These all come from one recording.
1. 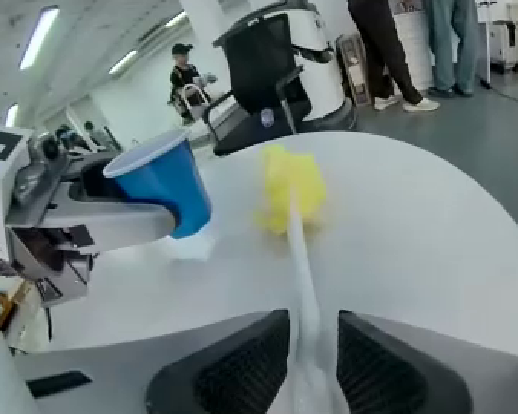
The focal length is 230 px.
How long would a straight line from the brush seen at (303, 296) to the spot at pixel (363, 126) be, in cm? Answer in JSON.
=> {"answer_cm": 186.2}
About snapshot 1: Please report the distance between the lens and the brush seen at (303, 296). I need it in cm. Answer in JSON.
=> {"answer_cm": 14.2}
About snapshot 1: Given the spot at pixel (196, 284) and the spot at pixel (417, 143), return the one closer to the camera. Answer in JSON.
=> {"answer": "spot at pixel (196, 284)"}
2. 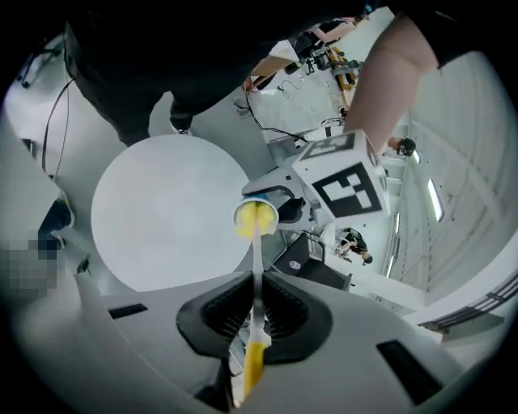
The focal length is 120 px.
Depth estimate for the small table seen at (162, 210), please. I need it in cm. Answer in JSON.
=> {"answer_cm": 27.3}
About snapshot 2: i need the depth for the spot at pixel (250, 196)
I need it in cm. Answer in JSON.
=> {"answer_cm": 20.6}
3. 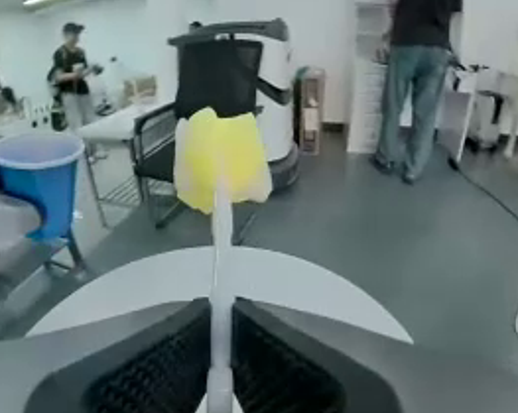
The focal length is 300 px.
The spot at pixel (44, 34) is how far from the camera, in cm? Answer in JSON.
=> {"answer_cm": 424.5}
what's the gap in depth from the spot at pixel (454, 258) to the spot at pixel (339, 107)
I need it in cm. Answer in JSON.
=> {"answer_cm": 135.7}
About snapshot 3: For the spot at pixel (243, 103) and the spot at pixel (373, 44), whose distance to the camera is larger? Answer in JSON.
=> {"answer": "spot at pixel (373, 44)"}
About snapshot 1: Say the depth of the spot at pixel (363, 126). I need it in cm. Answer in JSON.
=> {"answer_cm": 166.5}
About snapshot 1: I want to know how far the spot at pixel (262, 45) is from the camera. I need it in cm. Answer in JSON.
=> {"answer_cm": 122.3}
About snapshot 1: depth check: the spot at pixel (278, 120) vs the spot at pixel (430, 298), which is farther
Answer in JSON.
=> {"answer": "spot at pixel (278, 120)"}
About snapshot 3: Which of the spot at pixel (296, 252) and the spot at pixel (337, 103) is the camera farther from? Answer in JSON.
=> {"answer": "spot at pixel (337, 103)"}
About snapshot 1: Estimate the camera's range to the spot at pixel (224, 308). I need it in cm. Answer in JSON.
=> {"answer_cm": 17.1}
